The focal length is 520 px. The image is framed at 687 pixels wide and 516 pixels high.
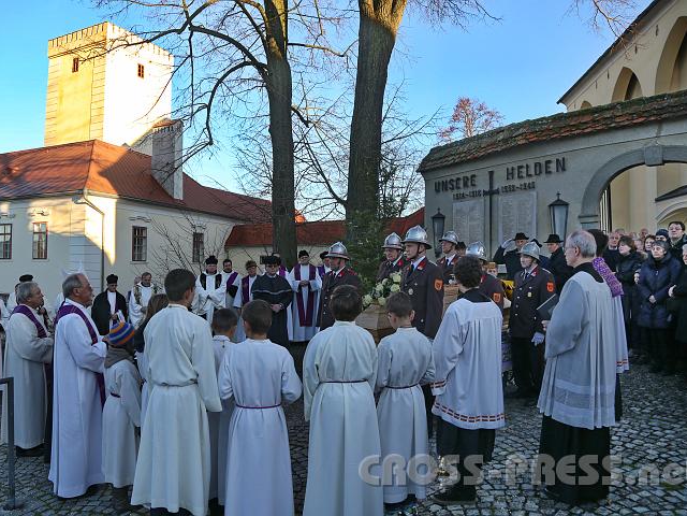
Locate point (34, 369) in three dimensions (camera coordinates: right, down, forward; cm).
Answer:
(-323, 116, 532)

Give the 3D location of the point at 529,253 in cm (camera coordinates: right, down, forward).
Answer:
(228, -6, 637)

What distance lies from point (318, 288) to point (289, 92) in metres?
4.24

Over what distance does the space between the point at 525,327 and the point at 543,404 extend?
2381 mm

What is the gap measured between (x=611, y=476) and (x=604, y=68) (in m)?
25.4

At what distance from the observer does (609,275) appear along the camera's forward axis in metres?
4.93

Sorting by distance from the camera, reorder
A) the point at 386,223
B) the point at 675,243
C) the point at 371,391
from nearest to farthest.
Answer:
1. the point at 371,391
2. the point at 675,243
3. the point at 386,223

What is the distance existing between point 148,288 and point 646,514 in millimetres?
11622

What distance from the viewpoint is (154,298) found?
13.0 feet

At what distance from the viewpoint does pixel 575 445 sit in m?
3.94

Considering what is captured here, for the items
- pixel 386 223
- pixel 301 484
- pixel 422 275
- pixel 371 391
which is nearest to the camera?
pixel 371 391

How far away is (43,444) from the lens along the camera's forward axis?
17.7 feet

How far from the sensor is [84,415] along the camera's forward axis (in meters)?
4.29

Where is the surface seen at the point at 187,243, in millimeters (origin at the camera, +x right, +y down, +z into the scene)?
(-8572, -797, 28091)

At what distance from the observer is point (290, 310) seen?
427 inches

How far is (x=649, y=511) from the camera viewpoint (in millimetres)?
3777

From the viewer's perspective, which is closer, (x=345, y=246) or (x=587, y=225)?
(x=345, y=246)

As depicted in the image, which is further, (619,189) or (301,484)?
(619,189)

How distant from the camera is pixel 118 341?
3.97 meters

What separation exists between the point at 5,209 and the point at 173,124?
18384 mm

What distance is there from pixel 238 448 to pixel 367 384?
3.23 feet

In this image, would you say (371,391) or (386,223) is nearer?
(371,391)

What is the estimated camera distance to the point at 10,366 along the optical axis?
5.27 meters
